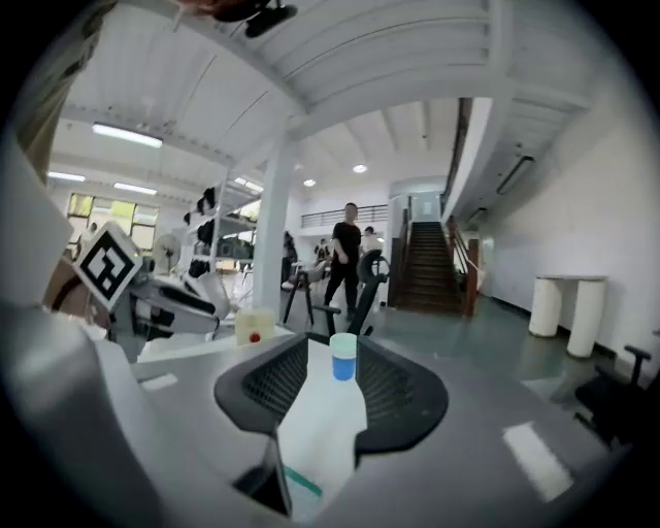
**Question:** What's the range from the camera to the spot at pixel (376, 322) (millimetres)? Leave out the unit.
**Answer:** 2052

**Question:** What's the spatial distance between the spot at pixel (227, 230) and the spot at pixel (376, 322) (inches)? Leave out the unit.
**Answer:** 90.0

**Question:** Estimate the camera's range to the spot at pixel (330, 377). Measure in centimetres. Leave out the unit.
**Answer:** 32.1

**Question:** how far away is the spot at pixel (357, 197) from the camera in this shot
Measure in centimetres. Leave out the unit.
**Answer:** 571.4

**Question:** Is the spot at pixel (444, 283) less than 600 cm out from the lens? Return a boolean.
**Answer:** true

